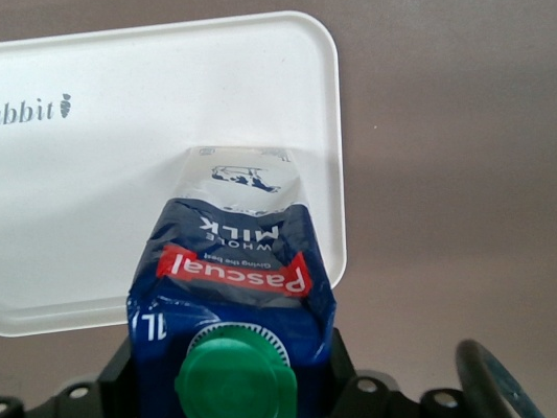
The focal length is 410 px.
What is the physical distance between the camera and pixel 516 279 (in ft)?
1.194

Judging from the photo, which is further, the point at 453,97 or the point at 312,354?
the point at 453,97

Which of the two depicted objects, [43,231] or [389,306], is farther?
[389,306]

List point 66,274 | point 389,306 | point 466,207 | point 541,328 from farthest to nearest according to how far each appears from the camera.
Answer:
point 541,328
point 389,306
point 466,207
point 66,274

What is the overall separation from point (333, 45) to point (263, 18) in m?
0.052

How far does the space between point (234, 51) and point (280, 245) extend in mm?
166

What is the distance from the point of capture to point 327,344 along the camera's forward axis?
126 mm

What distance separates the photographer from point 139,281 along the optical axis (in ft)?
0.419

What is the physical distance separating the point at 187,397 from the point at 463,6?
0.303 metres

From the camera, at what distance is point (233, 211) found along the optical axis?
7.56 inches

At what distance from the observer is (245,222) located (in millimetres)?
184

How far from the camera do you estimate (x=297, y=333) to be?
0.401 ft

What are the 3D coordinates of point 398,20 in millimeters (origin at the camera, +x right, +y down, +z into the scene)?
(85, -133, 284)

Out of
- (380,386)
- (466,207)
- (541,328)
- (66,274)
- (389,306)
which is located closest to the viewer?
(380,386)

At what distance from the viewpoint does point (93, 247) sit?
0.310m

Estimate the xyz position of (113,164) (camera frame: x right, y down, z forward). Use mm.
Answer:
(-122, -33, 291)

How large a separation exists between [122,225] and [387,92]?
223 millimetres

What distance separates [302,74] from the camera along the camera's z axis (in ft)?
0.932

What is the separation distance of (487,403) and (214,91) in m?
0.244

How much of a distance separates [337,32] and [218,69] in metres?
0.087

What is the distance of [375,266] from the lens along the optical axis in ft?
1.135

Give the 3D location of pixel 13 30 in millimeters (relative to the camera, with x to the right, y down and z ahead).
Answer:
(-178, -120, 258)

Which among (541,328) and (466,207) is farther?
(541,328)
